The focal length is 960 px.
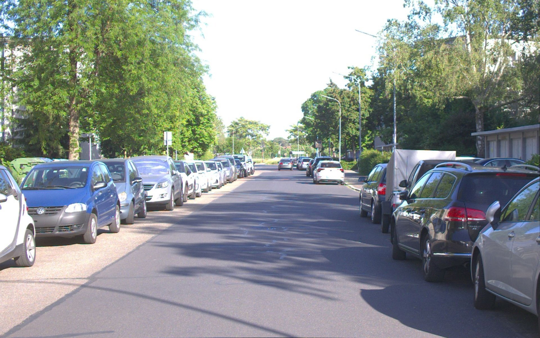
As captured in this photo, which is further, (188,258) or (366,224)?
(366,224)

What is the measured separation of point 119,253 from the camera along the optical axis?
15.8m

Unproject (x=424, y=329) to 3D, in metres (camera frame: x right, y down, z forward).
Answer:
(1.40, 1.46, 8.64)

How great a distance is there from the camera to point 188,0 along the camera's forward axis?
56990 millimetres

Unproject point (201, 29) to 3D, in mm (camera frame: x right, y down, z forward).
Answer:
(-3901, -7866, 56303)

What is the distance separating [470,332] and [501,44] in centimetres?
5136

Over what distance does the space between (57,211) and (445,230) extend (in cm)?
826

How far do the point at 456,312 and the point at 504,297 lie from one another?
33.8 inches

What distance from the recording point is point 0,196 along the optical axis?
12.9 m

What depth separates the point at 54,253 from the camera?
53.2 feet

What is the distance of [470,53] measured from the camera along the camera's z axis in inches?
2102

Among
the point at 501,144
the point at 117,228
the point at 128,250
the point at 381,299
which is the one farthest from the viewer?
the point at 501,144

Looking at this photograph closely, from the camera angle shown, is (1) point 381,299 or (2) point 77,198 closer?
(1) point 381,299

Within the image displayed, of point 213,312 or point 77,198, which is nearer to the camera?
point 213,312

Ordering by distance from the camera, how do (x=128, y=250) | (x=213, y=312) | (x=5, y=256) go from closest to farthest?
1. (x=213, y=312)
2. (x=5, y=256)
3. (x=128, y=250)

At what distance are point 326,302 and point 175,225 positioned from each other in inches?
468

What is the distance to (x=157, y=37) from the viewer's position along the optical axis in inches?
2022

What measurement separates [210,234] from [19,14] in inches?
1589

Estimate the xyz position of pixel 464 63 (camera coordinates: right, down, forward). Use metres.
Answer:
(11.28, -5.83, 55.42)

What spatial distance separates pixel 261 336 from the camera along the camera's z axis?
8331mm

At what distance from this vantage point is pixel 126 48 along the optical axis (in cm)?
5222

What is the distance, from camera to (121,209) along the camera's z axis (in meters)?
19.7

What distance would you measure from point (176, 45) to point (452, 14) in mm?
17983
